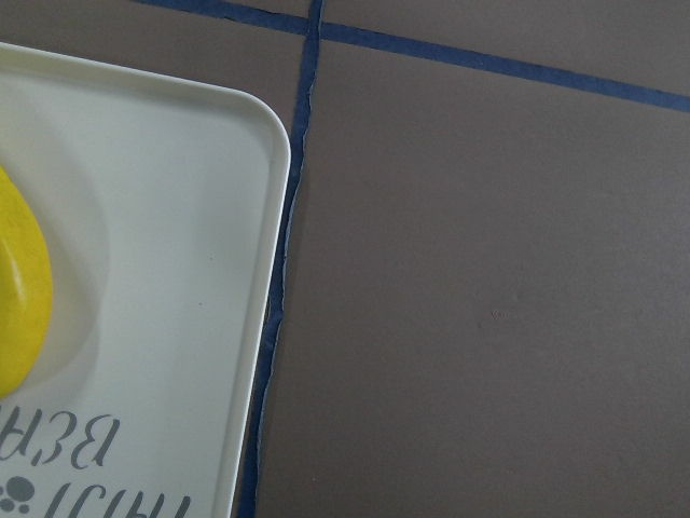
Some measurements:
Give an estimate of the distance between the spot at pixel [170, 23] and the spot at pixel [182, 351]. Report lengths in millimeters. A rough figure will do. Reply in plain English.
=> Roughly 180 millimeters in a straight line.
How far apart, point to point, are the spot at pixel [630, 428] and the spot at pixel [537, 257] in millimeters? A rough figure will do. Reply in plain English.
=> They're about 123 millimeters apart.
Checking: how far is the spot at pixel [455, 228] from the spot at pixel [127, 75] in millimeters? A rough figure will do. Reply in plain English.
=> Approximately 200 millimeters.
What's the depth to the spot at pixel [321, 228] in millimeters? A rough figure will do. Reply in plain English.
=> The depth is 286 millimeters.
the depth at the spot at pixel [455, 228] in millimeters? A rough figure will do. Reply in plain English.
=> Depth: 297 millimeters.
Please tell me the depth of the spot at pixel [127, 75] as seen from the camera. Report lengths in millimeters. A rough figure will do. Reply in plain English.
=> It's roughly 265 millimeters from the lens.
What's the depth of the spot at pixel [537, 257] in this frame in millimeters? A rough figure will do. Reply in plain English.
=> 304 millimeters.
